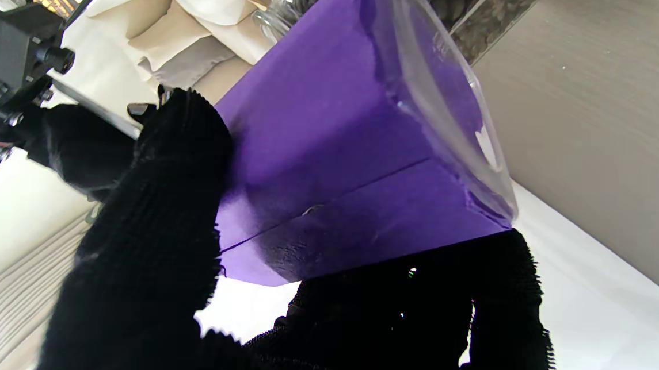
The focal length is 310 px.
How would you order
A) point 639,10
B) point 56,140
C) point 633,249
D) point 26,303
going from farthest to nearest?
point 26,303, point 633,249, point 56,140, point 639,10

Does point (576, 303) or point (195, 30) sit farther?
point (195, 30)

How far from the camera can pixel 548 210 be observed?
413 mm

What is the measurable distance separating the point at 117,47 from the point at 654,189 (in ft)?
3.82

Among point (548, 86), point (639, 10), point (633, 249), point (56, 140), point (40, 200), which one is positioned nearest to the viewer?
point (639, 10)

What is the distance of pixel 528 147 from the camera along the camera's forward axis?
355 millimetres

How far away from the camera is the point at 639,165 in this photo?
24.6cm

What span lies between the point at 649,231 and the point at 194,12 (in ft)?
3.29

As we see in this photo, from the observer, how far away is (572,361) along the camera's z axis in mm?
360

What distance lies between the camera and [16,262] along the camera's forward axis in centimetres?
67.0

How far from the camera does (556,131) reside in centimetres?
29.4

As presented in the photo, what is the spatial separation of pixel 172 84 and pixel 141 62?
18.6 cm

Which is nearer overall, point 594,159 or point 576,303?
point 594,159

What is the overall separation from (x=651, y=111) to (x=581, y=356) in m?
0.30

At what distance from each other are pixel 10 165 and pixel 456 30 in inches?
45.46

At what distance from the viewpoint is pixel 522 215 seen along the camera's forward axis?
16.63 inches

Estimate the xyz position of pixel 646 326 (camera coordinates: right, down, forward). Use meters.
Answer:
(0.347, 0.155, 0.350)

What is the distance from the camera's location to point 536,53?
0.24 meters

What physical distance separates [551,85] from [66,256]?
866 mm

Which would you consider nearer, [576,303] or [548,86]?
[548,86]

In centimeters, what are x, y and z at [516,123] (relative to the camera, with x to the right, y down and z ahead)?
(19.5, -6.4, 33.8)

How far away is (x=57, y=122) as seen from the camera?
19.5 centimetres

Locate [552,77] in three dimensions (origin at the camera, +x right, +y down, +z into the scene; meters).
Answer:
(0.172, -0.083, 0.250)
